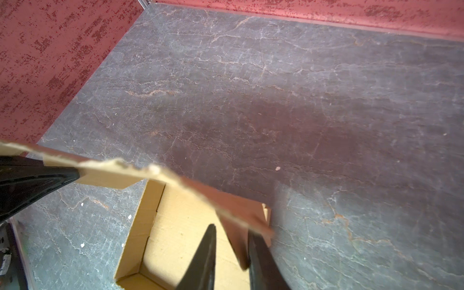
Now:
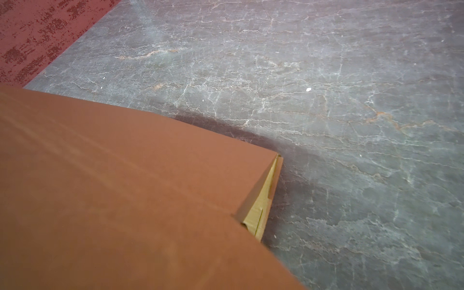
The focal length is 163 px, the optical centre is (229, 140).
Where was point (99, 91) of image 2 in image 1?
[111, 128]
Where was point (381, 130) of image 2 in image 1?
[332, 237]
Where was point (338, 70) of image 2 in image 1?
[313, 151]
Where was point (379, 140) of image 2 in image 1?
[327, 247]
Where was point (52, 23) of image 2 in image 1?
[81, 50]
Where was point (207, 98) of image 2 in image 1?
[189, 157]
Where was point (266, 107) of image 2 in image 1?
[235, 180]
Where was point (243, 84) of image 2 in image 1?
[221, 147]
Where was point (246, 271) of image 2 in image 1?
moved
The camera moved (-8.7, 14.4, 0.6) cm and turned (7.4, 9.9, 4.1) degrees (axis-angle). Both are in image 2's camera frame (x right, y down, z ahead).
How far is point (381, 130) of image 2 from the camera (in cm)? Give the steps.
Match in image 1: (332, 237)
Lens distortion: small, but non-square pixels can throw off triangulation
Depth by eye ≈ 20.5 cm
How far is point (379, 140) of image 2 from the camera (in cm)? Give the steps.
Match in image 1: (327, 247)
Lens distortion: small, but non-square pixels can throw off triangulation
Depth by eye ≈ 20.0 cm
